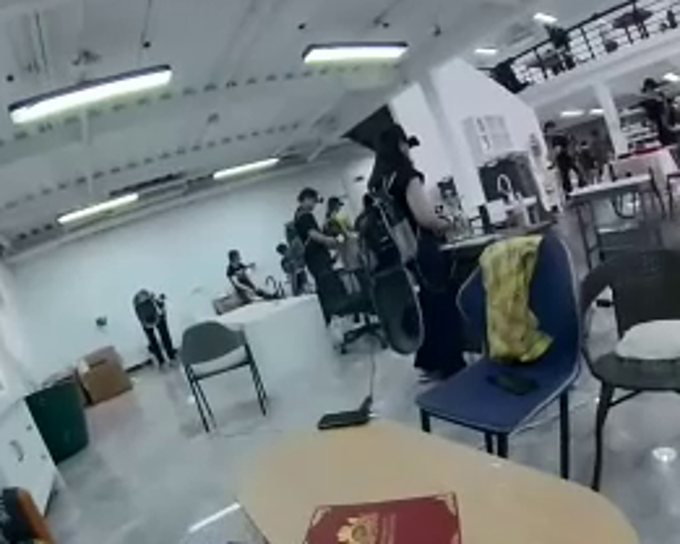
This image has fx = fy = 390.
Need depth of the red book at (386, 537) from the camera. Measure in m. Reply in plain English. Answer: The red book at (386, 537) appears at a camera distance of 0.57 m.
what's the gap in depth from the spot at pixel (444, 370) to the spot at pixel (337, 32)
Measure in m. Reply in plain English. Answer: Depth-wise, the spot at pixel (337, 32) exceeds the spot at pixel (444, 370) by 1.29 m.
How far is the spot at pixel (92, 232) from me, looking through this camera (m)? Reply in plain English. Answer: In this image, the depth of the spot at pixel (92, 232) is roughly 4.28 m.
